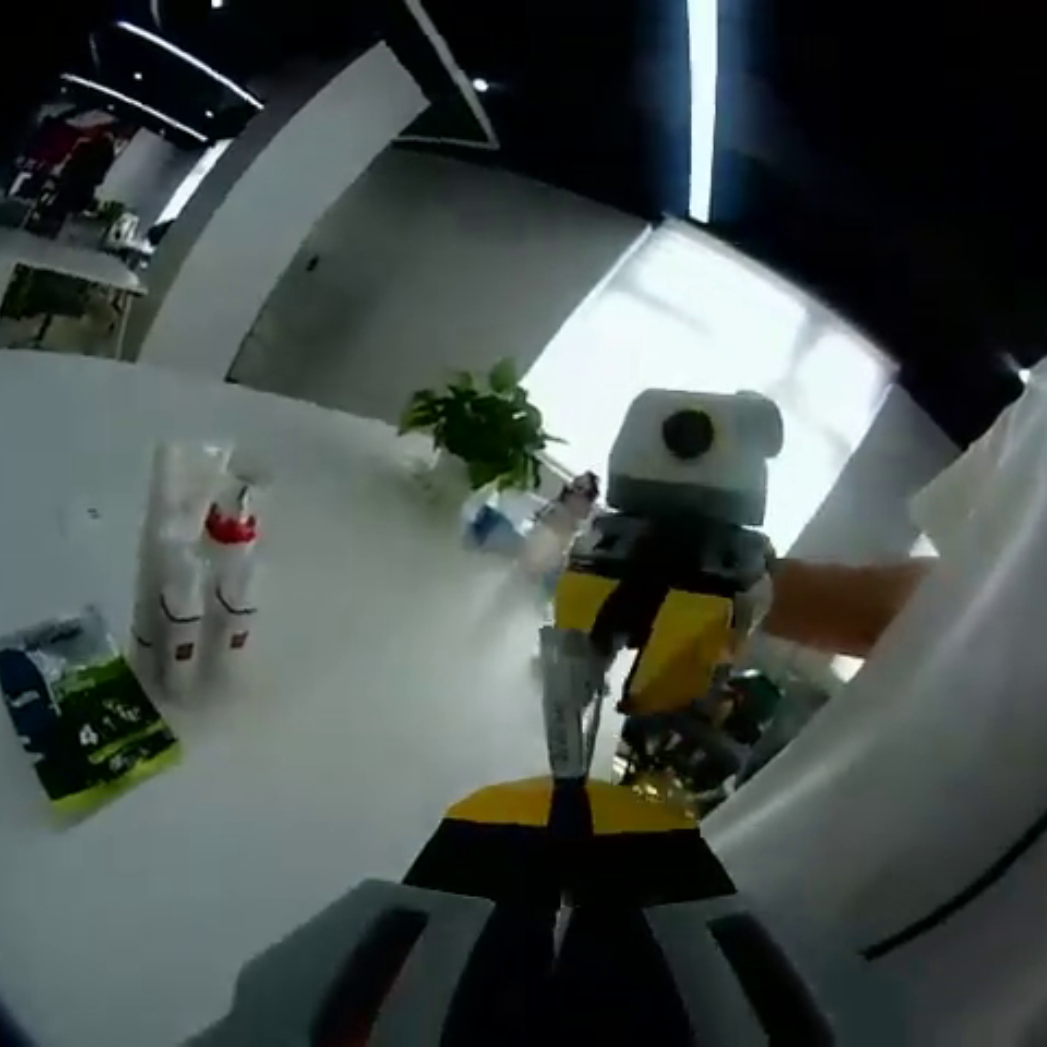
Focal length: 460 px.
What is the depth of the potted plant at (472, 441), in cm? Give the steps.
Physical size ≈ 27.4 cm
Opposite edges: (437, 461), (536, 405)
Size in the image = sqrt((536 - 437)^2 + (461 - 405)^2) = 114 px
Depth = focal length * physical size / size in the image = 460 * 27.4 / 114 = 110.6 cm
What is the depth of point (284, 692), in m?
0.323
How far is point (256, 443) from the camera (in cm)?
67.5
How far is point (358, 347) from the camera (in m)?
2.418
